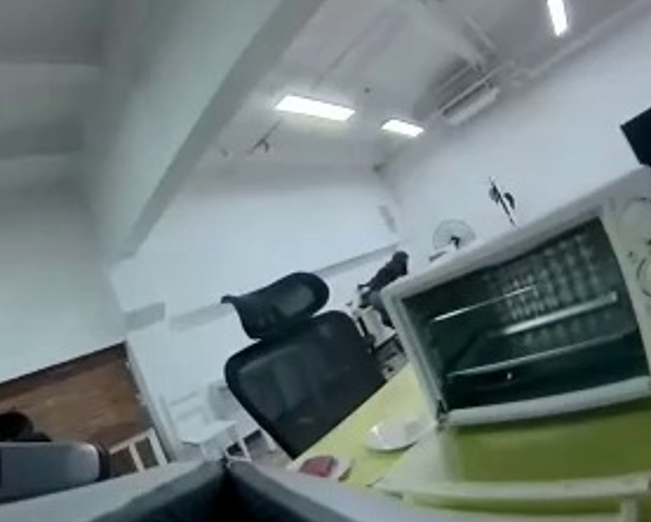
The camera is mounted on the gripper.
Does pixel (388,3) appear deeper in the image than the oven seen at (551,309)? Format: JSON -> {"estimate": true}
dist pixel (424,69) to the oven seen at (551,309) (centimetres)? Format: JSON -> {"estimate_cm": 517.2}
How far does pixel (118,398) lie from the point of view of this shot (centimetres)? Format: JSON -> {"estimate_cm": 251.0}
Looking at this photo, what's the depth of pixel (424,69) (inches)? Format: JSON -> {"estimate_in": 192.6}
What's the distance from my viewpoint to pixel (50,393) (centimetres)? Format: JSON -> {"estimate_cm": 211.4}
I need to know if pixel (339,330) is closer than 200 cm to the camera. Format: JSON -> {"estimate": true}
